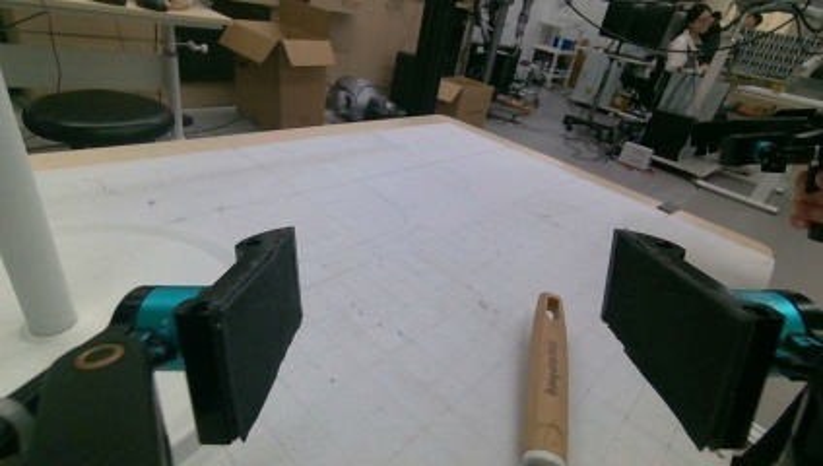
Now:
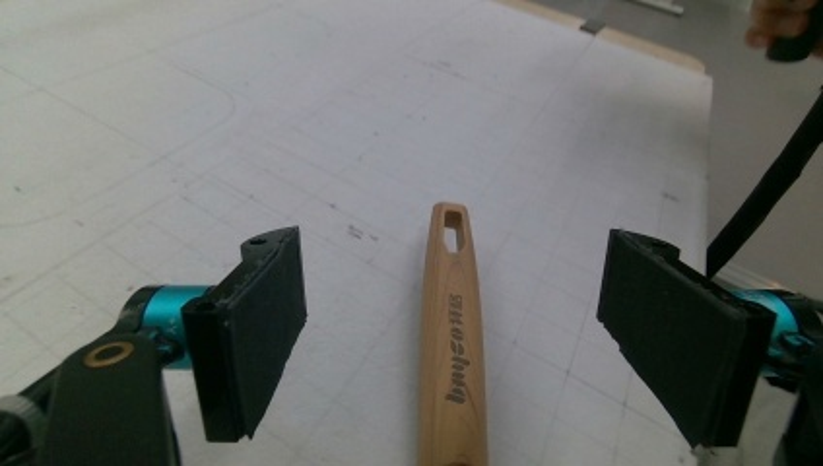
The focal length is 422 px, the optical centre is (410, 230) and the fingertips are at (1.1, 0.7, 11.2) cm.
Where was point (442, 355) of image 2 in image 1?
[543, 368]
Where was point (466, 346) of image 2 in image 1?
[559, 369]
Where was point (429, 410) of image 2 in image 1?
[533, 398]
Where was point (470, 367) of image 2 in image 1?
[561, 380]
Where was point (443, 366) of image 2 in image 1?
[544, 374]
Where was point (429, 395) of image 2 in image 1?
[533, 390]
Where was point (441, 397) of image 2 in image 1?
[541, 390]
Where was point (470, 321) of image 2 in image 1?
[562, 357]
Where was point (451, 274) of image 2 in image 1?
[551, 329]
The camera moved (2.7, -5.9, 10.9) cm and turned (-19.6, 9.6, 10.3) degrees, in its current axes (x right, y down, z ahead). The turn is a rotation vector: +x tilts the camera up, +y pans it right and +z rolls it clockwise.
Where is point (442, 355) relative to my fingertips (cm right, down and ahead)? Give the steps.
In image 1: (543, 368)
Lens distortion: small
Without the rotation = (543, 368) rotated by (19.6, -9.6, -10.3) degrees = (473, 200)
Disparity in y = 200 - 355 = -155 px
Pixels from centre = 200 - 230 = -30 px
Depth = (focal length · move down - pixels from centre · move ahead) / disparity = (422 · (-5.9) - (-30) · 10.9) / (-155) = (-2489.8 - (-327)) / (-155) = -2162.8 / (-155) = 14.0 cm
Right of the camera = (x - centre x) · depth / focal length = (442 - 410) · 14.0 / 422 = 1.1 cm
Down from the camera = (y - centre y) · depth / focal length = (355 - 230) · 14.0 / 422 = 4.1 cm
From the fingertips = (right, down, depth) - fingertips = (1.1, 4.1, 14.0) - (1.1, 0.7, 11.2) = (0.0, 3.4, 2.8) cm
Between the fingers? no
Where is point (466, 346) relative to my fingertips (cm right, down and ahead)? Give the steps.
In image 1: (559, 369)
Lens distortion: small
Without the rotation = (559, 369) rotated by (19.6, -9.6, -10.3) degrees = (487, 198)
Disparity in y = 198 - 346 = -148 px
Pixels from centre = 198 - 230 = -32 px
Depth = (focal length · move down - pixels from centre · move ahead) / disparity = (422 · (-5.9) - (-32) · 10.9) / (-148) = (-2489.8 - (-348.8)) / (-148) = -2141 / (-148) = 14.5 cm
Right of the camera = (x - centre x) · depth / focal length = (466 - 410) · 14.5 / 422 = 1.9 cm
Down from the camera = (y - centre y) · depth / focal length = (346 - 230) · 14.5 / 422 = 4.0 cm
From the fingertips = (right, down, depth) - fingertips = (1.9, 4.0, 14.5) - (1.1, 0.7, 11.2) = (0.8, 3.3, 3.3) cm
Between the fingers? no
